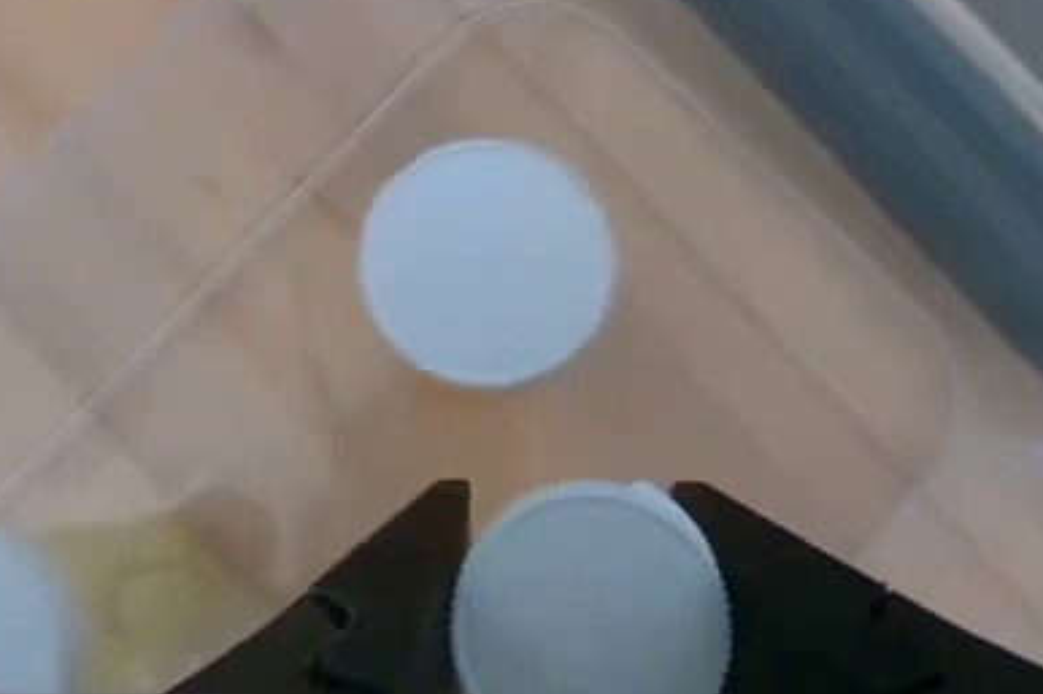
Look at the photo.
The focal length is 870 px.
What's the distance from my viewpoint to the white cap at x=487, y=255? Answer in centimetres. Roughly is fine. 8 centimetres
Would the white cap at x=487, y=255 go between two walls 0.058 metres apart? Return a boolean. True
